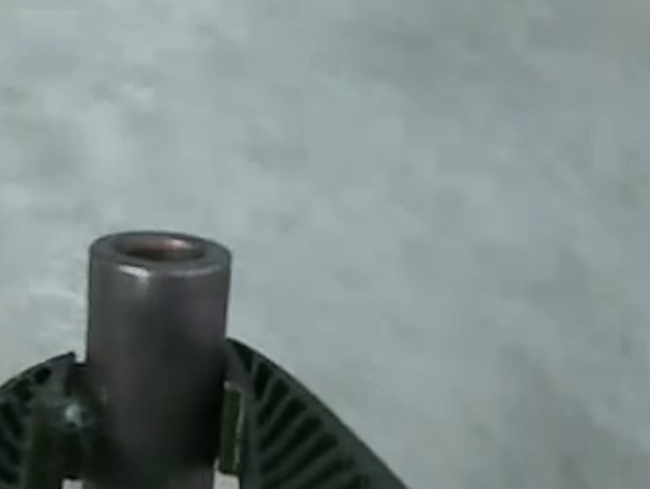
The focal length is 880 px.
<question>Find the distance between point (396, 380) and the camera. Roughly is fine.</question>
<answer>That's 25 centimeters.</answer>
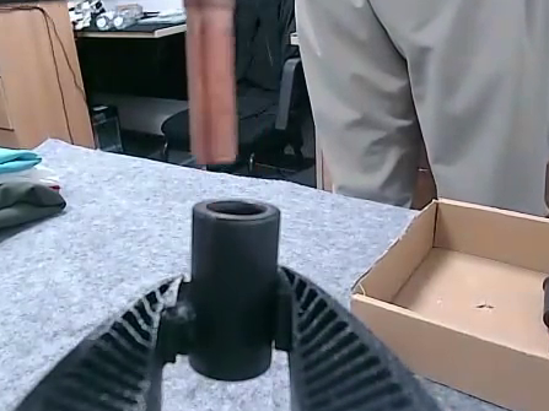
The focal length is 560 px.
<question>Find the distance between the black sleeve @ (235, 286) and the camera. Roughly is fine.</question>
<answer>That's 12 centimeters.</answer>
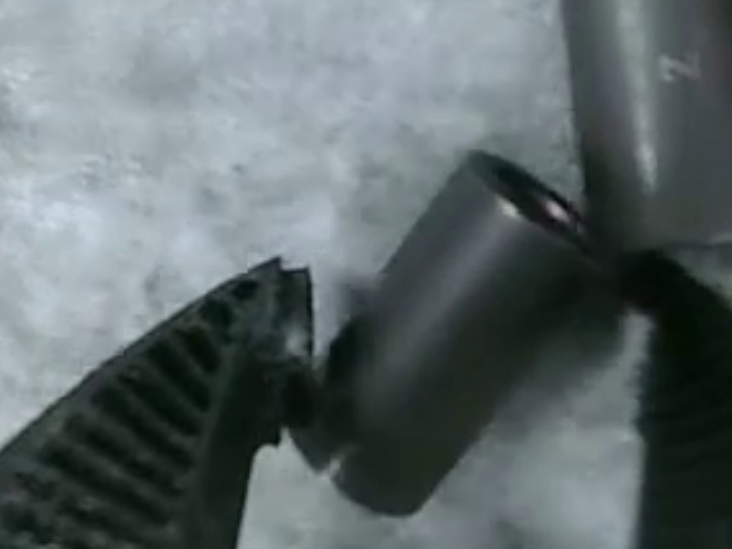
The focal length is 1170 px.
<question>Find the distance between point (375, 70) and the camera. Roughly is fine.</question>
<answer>That's 14 centimeters.</answer>
